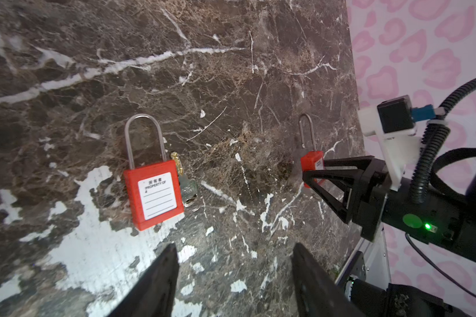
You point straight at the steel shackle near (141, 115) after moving 7.6 cm left and 3.4 cm up.
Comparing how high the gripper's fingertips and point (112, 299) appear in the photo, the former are higher.
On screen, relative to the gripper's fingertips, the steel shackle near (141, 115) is higher.
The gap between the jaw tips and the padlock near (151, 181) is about 9.5 cm.
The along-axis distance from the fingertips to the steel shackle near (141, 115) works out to 9.7 cm.
